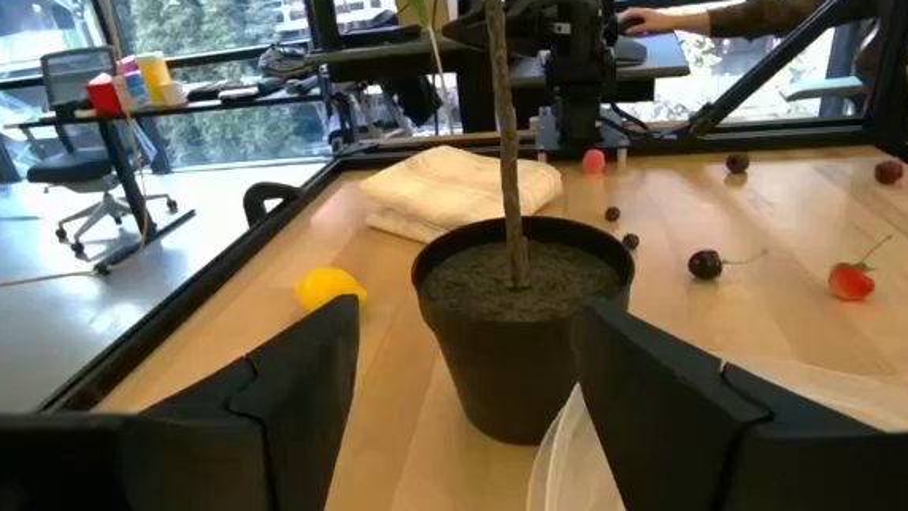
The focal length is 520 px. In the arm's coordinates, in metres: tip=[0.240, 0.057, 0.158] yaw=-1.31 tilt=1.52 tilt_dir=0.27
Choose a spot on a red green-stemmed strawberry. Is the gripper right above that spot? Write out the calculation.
Red green-stemmed strawberry: at (853, 286)
Spot straight below the gripper: below the picture
Gap right in the picture ≈ 0.283 m
Gap up in the picture ≈ 0.231 m
Picture right, in the arm's axes = (cos(yaw), sin(yaw)) = (cos(-1.31), sin(-1.31)) = (0.258, -0.966)
Picture up, in the arm's axes = (-sin(yaw), cos(yaw)) = (0.966, 0.258)
Move = gap right * picture right + gap up * picture up = 0.283 * (0.258, -0.966) + 0.231 * (0.966, 0.258) = (0.296, -0.214) m
Goal = tip + move = (0.240, 0.057) + (0.296, -0.214) = (0.536, -0.157) m
Length of the move = sqrt(0.296^2 + (-0.214)^2) = 0.365 m
Lined up (within 0.02 m)? 0.365 >= 0.02, so no
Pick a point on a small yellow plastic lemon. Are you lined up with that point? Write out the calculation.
Small yellow plastic lemon: at (327, 283)
Spot straight below the gripper: below the picture
Gap right in the picture ≈ -0.104 m
Gap up in the picture ≈ 0.273 m
Picture right, in the arm's axes = (cos(yaw), sin(yaw)) = (cos(-1.31), sin(-1.31)) = (0.258, -0.966)
Picture up, in the arm's axes = (-sin(yaw), cos(yaw)) = (0.966, 0.258)
Move = gap right * picture right + gap up * picture up = -0.104 * (0.258, -0.966) + 0.273 * (0.966, 0.258) = (0.237, 0.171) m
Goal = tip + move = (0.240, 0.057) + (0.237, 0.171) = (0.477, 0.228) m
Length of the move = sqrt(0.237^2 + 0.171^2) = 0.292 m
Lined up (within 0.02 m)? 0.292 >= 0.02, so no
